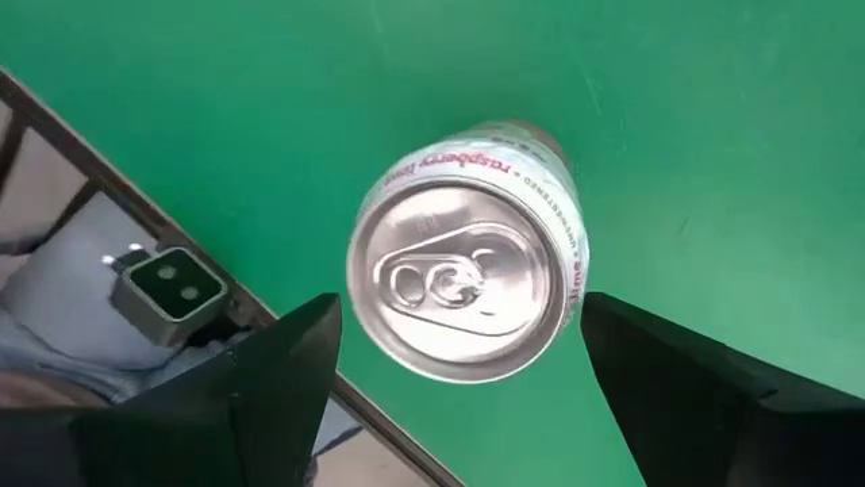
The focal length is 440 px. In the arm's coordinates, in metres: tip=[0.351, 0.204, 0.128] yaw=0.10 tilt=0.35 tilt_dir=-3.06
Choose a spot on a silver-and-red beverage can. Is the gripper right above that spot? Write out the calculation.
Silver-and-red beverage can: at (466, 264)
Where the gripper would land: (474, 311)
Gap right in the picture: about -0.003 m
Gap up in the picture: about 0.011 m
Picture right, in the arm's axes = (cos(yaw), sin(yaw)) = (cos(0.10), sin(0.10)) = (0.995, 0.100)
Picture up, in the arm's axes = (-sin(yaw), cos(yaw)) = (-0.100, 0.995)
Move = gap right * picture right + gap up * picture up = -0.003 * (0.995, 0.100) + 0.011 * (-0.100, 0.995) = (-0.004, 0.011) m
Target = tip + move = (0.351, 0.204) + (-0.004, 0.011) = (0.347, 0.215) m
Length of the move = sqrt((-0.004)^2 + 0.011^2) = 0.012 m
Lined up (within 0.02 m)? 0.012 < 0.02, so yes
